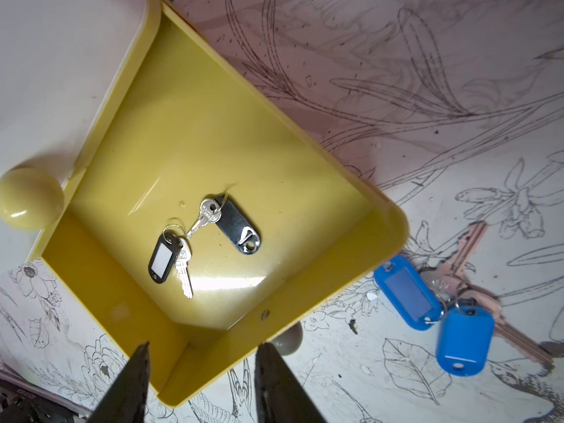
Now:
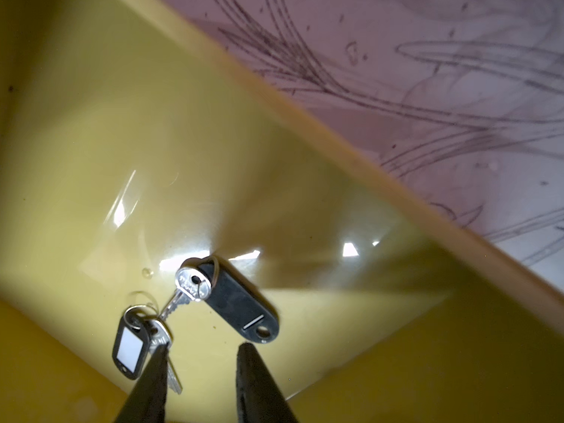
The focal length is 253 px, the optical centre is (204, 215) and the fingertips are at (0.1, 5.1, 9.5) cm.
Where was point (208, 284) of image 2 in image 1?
[220, 211]
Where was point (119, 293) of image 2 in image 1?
[161, 219]
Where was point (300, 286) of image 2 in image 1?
[275, 214]
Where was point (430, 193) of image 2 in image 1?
[348, 160]
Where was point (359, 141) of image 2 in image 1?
[312, 127]
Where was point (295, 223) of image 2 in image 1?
[274, 172]
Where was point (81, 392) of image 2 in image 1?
[120, 299]
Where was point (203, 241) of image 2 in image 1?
[219, 182]
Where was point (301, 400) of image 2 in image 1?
[270, 302]
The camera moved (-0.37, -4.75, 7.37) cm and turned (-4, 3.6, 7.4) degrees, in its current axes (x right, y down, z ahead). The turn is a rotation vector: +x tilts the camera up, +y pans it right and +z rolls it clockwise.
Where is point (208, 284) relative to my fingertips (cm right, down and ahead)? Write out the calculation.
Same point in image 1: (220, 211)
Lens distortion: small
Without the rotation = (220, 211) rotated by (4, -3.6, -7.4) degrees = (202, 192)
Disparity in y = 192 - 284 = -92 px
Pixels from centre = 192 - 215 = -23 px
Depth = (focal length * move down - pixels from centre * move ahead) / disparity = (253 * (-4.75) - (-23) * 7.37) / (-92) = (-1201.75 - (-169.51)) / (-92) = -1032.24 / (-92) = 11.2 cm
Right of the camera ~ 0.2 cm
Down from the camera ~ 2.8 cm
Offset = (right, down, depth) - fingertips = (0.2, 2.8, 11.2) - (0.1, 5.1, 9.5) = (0.1, -2.3, 1.7) cm
Would the fingertips close on that exact spot? no
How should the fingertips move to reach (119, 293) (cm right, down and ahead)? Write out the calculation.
Same point in image 1: (161, 219)
Lens distortion: small
Without the rotation = (161, 219) rotated by (4, -3.6, -7.4) degrees = (144, 208)
Disparity in y = 208 - 293 = -85 px
Pixels from centre = 208 - 215 = -7 px
Depth = (focal length * move down - pixels from centre * move ahead) / disparity = (253 * (-4.75) - (-7) * 7.37) / (-85) = (-1201.75 - (-51.59)) / (-85) = -1150.16 / (-85) = 13.5 cm
Right of the camera ~ -4.5 cm
Down from the camera ~ 3.8 cm
Offset = (right, down, depth) - fingertips = (-4.5, 3.8, 13.5) - (0.1, 5.1, 9.5) = (-4.6, -1.3, 4.0) cm
Would the fingertips close on that exact spot? no
